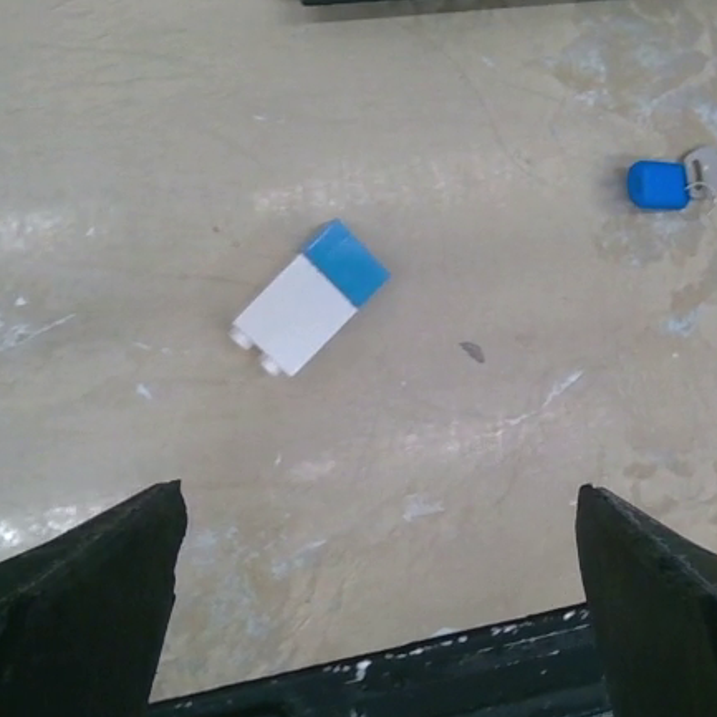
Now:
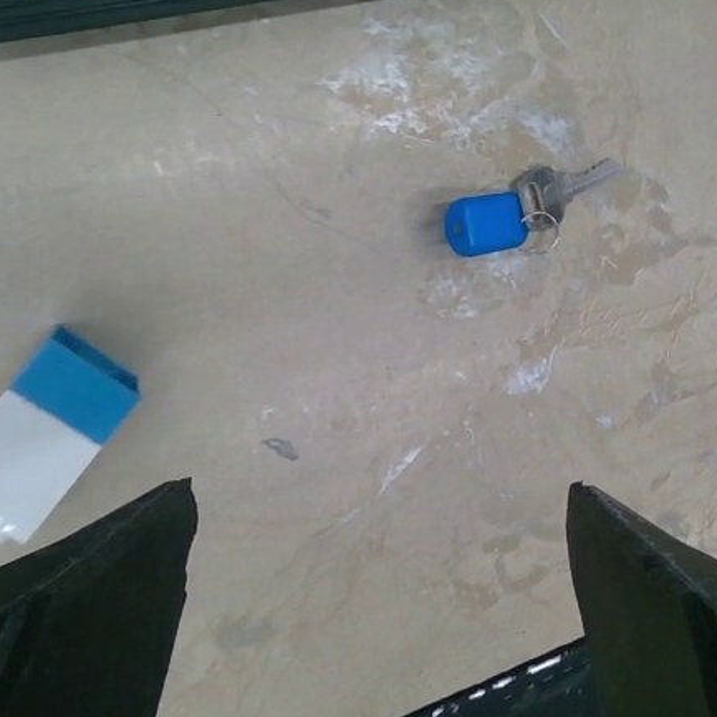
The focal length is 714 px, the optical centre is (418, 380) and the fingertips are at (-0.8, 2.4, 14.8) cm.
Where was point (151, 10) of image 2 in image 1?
out of view
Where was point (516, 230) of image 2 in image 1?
[681, 196]
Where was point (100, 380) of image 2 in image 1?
[365, 258]
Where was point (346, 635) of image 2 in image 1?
[503, 526]
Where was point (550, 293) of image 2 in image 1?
[702, 255]
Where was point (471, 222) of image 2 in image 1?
[647, 181]
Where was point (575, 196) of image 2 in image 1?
out of view
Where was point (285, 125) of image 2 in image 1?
[509, 91]
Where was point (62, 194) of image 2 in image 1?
[343, 124]
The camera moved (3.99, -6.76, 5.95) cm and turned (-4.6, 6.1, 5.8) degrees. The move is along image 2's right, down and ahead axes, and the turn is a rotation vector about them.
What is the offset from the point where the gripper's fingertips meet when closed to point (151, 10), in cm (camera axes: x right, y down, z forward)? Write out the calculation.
Match in image 1: out of view, so can't triangulate
Depth ≈ 21.3 cm
Right of the camera ≈ -8.1 cm
Down from the camera ≈ -11.2 cm
From the fingertips = (right, down, depth) - fingertips = (-8.1, -11.2, 21.3) - (-0.8, 2.4, 14.8) = (-7.3, -13.6, 6.5) cm
Between the fingers? no
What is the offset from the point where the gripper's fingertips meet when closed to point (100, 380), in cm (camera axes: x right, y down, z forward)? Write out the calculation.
Match in image 1: (365, 258)
Lens distortion: small
Corrected for the turn = (365, 258) rotated by (4.6, -6.1, -5.8) degrees = (271, 206)
Shift in y = 206 - 380 = -174 px
Pixels from centre = 206 - 380 = -174 px
Depth = (focal length · move down - pixels from centre · move ahead) / shift = (714 · (-6.76) - (-174) · 5.95) / (-174) = (-4826.64 - (-1035.3)) / (-174) = -3791.34 / (-174) = 21.8 cm
Right of the camera = (x - centre x) · depth / focal length = (100 - 418) · 21.8 / 714 = -9.7 cm
Down from the camera = (y - centre y) · depth / focal length = (380 - 380) · 21.8 / 714 = 0.0 cm
From the fingertips = (right, down, depth) - fingertips = (-9.7, 0.0, 21.8) - (-0.8, 2.4, 14.8) = (-8.9, -2.4, 7.0) cm
Between the fingers? no
